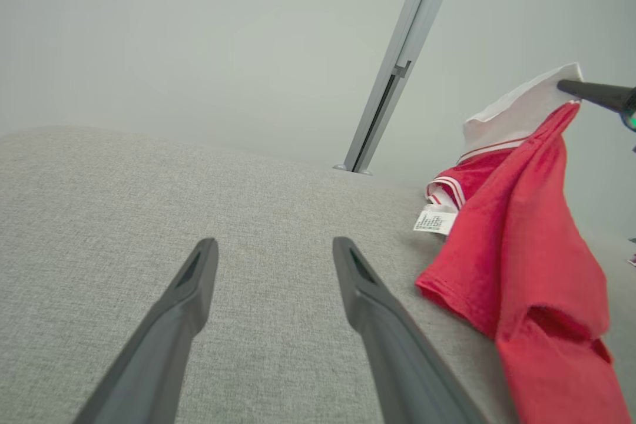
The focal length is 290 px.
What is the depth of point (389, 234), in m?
0.294
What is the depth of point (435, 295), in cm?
23.4
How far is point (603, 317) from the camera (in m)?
0.196
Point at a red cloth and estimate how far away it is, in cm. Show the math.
Position in the image: (513, 274)
Opposite edges: (421, 291), (597, 262)
Size in the image = sqrt((597 - 421)^2 + (291 - 262)^2) = 178 px
Physical size: about 12.8 cm
Depth = focal length * physical size / size in the image = 290 * 12.8 / 178 = 20.9 cm
